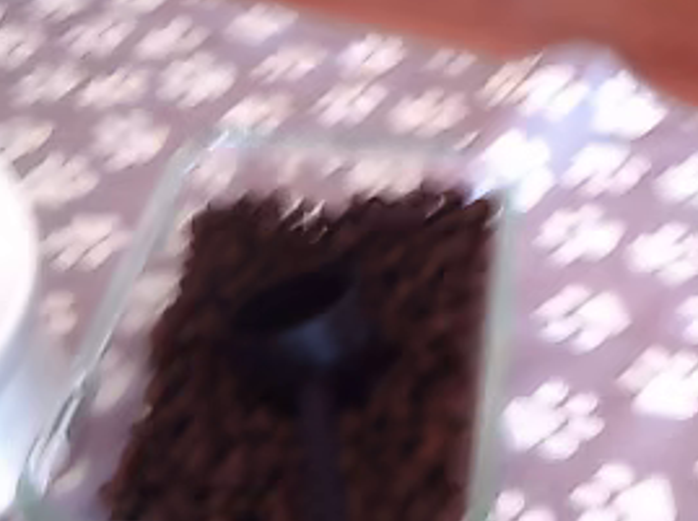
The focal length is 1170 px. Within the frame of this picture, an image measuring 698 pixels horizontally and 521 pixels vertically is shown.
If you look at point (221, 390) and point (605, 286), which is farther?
point (605, 286)

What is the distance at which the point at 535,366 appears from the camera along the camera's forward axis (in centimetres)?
40.8

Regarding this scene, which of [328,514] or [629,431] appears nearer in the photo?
[328,514]

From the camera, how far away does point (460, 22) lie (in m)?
0.610

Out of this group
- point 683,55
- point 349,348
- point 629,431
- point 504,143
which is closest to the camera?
point 349,348

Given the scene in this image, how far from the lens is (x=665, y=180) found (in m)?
0.489

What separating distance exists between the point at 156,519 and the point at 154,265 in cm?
9.3

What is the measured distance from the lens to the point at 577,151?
0.505m

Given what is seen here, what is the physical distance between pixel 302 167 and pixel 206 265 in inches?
5.21

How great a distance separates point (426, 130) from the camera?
530 millimetres

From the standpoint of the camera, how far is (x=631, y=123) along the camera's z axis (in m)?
0.521

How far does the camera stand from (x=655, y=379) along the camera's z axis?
397 millimetres

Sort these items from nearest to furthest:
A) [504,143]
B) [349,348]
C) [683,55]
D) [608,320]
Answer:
[349,348] < [608,320] < [504,143] < [683,55]

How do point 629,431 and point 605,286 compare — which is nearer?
point 629,431

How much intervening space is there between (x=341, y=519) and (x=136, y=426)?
0.319ft

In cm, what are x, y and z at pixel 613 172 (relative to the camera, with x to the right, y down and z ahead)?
(11.2, -3.8, 49.5)

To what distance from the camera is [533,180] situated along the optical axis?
488 millimetres

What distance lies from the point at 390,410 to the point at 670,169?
215mm

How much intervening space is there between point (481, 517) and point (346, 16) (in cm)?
39.2

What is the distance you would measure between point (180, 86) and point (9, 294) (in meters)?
0.234

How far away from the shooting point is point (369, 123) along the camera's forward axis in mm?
539

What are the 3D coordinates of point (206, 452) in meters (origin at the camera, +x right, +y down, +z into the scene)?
(-0.040, 0.054, 0.331)

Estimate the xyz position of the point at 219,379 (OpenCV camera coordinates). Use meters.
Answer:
(-0.039, 0.036, 0.355)
